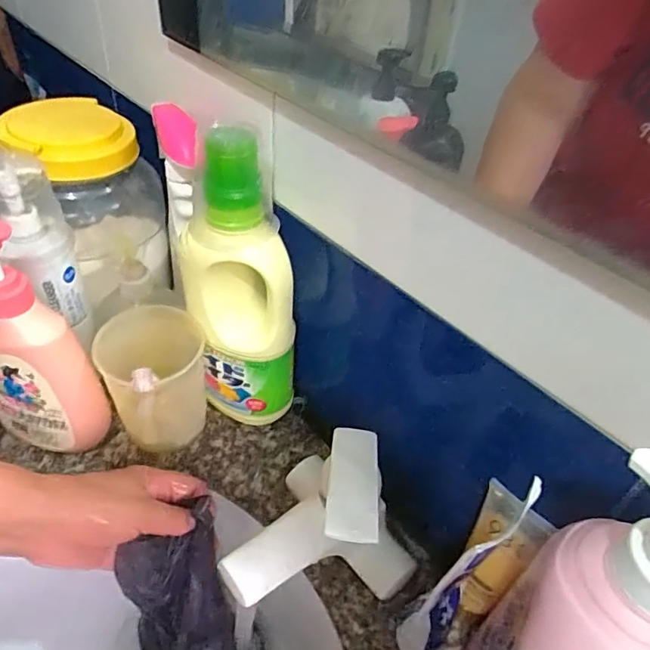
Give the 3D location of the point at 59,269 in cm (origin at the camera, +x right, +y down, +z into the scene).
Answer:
(-22.9, -4.8, 44.3)

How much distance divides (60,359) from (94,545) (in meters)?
0.14

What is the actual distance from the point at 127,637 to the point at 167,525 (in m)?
0.19

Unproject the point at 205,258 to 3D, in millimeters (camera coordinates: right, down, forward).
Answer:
(-93, -52, 400)

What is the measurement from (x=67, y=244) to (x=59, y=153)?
8.0 centimetres

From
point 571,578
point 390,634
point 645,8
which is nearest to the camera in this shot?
point 571,578

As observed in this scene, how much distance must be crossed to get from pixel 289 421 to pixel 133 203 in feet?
0.86

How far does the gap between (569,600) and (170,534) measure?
281 mm

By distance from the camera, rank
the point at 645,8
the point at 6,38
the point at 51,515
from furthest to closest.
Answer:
1. the point at 6,38
2. the point at 645,8
3. the point at 51,515

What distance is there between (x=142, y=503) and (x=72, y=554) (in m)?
0.06

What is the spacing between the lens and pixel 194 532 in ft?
1.32

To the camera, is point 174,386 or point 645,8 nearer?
point 174,386

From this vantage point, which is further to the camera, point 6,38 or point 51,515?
point 6,38

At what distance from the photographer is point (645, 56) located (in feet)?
1.73

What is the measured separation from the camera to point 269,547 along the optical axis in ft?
1.23

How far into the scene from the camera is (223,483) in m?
0.47

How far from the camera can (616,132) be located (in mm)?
588

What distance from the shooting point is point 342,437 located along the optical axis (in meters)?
0.40

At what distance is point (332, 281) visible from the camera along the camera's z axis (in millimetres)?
428

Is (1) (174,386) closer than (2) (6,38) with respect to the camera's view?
Yes

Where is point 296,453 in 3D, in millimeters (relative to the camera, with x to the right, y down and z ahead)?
(-27, 122, 487)

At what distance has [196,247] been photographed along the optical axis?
1.313 ft

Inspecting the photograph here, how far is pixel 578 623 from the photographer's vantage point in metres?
0.22
